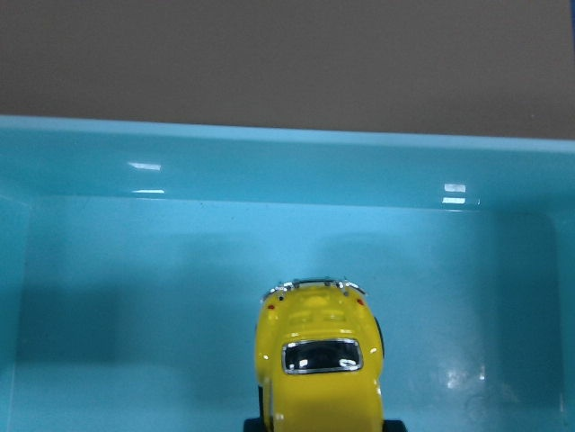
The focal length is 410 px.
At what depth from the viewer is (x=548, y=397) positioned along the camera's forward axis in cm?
22.4

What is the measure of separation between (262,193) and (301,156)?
0.205 feet

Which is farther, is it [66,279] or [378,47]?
[378,47]

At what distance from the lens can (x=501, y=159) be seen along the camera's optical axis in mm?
155

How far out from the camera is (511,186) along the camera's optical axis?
0.630ft

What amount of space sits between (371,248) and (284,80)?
0.361 ft

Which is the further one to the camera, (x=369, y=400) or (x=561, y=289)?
(x=561, y=289)

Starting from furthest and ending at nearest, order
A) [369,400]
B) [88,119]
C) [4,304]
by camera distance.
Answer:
[88,119], [4,304], [369,400]

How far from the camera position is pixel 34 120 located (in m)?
0.136

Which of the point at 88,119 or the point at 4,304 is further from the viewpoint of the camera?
the point at 88,119

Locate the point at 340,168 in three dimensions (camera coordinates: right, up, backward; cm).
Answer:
(2.2, 1.9, -16.9)

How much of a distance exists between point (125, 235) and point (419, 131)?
178 mm

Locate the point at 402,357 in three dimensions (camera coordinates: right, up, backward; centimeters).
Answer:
(6.2, -7.8, -22.6)

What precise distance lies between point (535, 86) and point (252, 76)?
17.1cm

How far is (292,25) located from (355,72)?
0.155 feet

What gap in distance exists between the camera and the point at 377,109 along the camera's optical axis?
0.244m

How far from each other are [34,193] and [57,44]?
0.091 m

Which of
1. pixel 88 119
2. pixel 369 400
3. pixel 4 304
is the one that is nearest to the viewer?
pixel 369 400

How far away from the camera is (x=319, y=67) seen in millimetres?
246

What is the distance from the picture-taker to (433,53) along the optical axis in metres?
0.251

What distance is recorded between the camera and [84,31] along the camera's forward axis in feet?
0.809

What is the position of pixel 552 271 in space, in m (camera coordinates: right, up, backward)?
(0.149, -0.032, -0.233)

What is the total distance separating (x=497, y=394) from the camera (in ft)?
0.734
